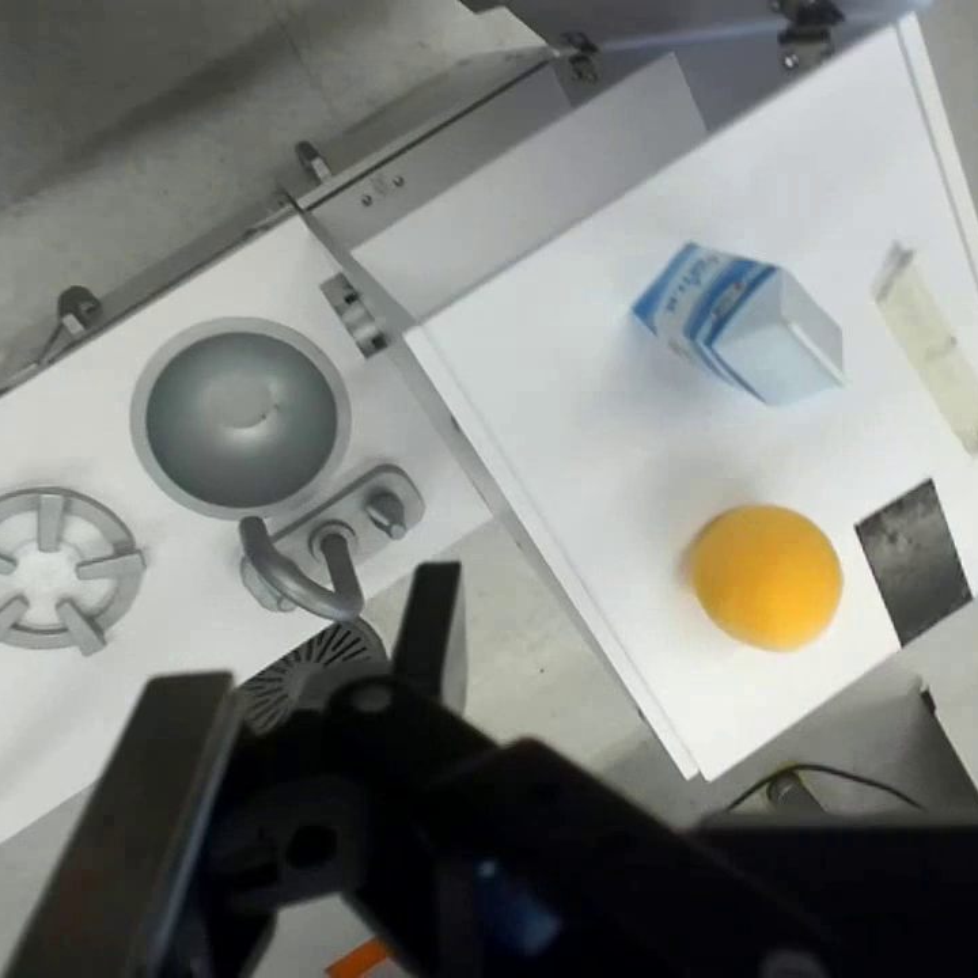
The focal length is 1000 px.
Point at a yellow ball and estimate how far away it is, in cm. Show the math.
Position in the image: (768, 575)
Endpoints: (692, 577), (841, 577)
Apparent size = 841 − 692 = 149 px
True size ≈ 6.7 cm
Depth = focal length × true size / apparent size = 1000 × 6.7 / 149 = 45.0 cm
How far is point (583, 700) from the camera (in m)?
1.62
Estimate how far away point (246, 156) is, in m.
1.14
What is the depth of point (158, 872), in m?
0.09
